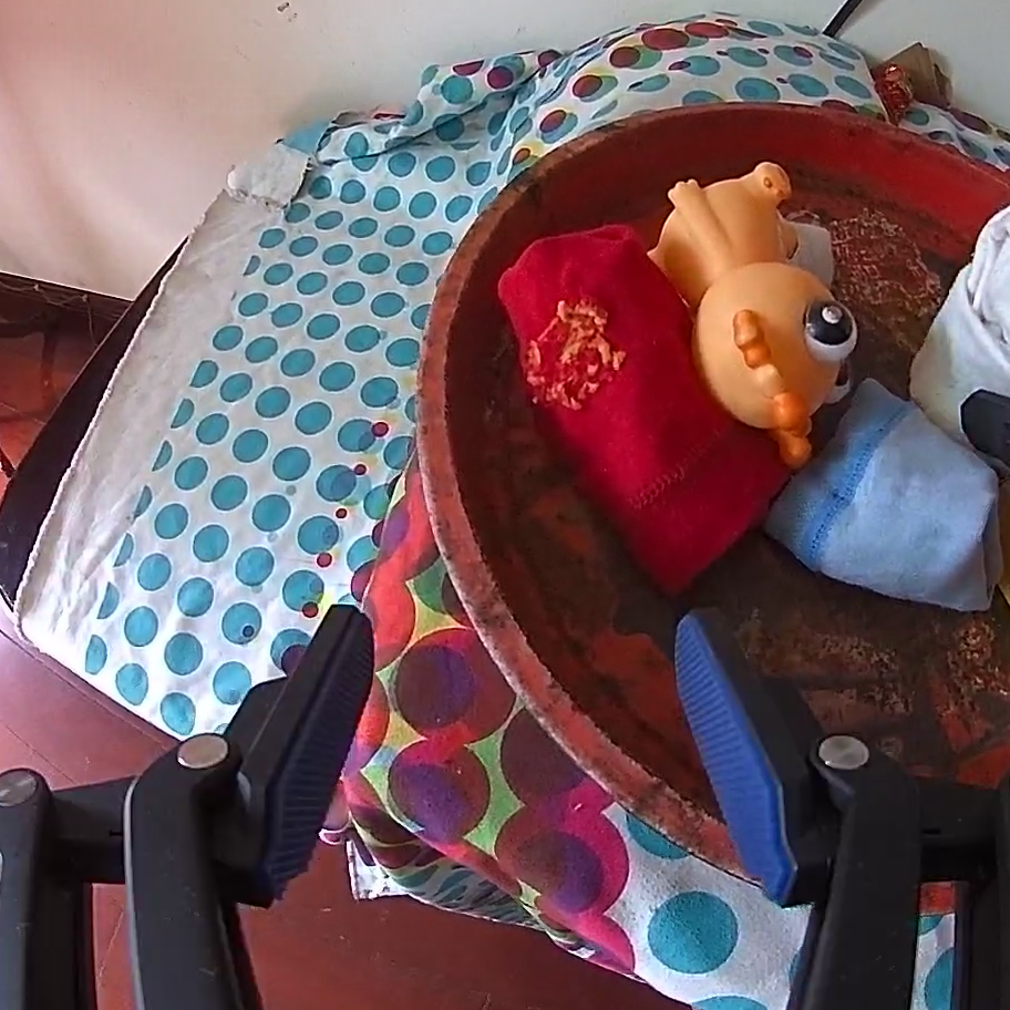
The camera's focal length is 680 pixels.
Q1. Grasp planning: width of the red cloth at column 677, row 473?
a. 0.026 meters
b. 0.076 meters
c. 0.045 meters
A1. c. 0.045 meters

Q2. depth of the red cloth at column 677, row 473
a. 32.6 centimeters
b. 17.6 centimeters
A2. b. 17.6 centimeters

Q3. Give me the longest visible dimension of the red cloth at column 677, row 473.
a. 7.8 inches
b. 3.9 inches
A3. b. 3.9 inches

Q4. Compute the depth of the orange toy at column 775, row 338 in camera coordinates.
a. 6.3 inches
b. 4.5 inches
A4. a. 6.3 inches

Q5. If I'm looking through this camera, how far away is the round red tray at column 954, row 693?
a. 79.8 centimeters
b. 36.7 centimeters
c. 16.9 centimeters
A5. c. 16.9 centimeters

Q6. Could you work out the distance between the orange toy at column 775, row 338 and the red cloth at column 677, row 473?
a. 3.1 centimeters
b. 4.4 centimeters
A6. b. 4.4 centimeters

